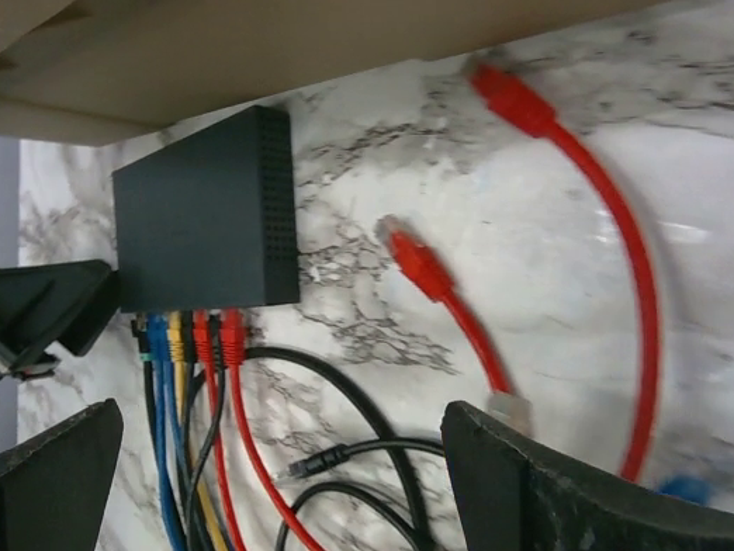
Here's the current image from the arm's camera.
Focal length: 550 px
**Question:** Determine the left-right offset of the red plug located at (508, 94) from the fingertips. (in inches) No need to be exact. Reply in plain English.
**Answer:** The side offset from the fingertips to the red plug located at (508, 94) works out to 3 in right.

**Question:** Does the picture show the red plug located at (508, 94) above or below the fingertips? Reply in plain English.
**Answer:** The red plug located at (508, 94) appears above the fingertips in the picture.

